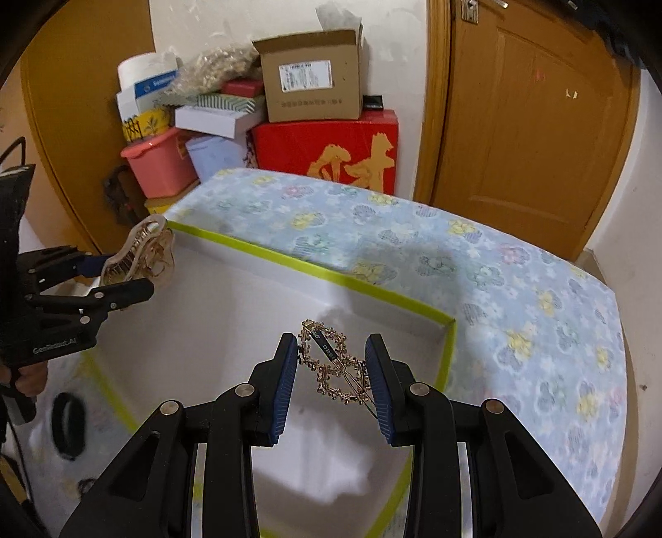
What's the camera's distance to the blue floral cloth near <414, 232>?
about 227 mm
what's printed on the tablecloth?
It has a floral print in blue, yellow and other soft colours.
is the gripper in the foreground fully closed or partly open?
It's partly open, with a gap between the two fingertips.
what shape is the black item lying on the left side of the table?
It's an oval ring.
